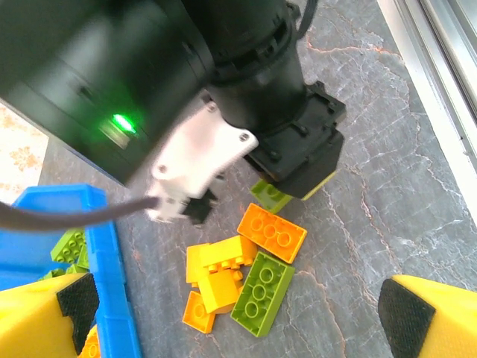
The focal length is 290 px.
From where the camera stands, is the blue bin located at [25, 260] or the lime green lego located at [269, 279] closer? lime green lego
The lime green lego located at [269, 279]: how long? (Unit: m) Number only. 0.065
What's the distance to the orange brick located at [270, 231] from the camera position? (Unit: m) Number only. 0.270
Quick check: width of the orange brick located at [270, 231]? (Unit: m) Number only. 0.031
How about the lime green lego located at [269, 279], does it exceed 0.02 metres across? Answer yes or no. Yes
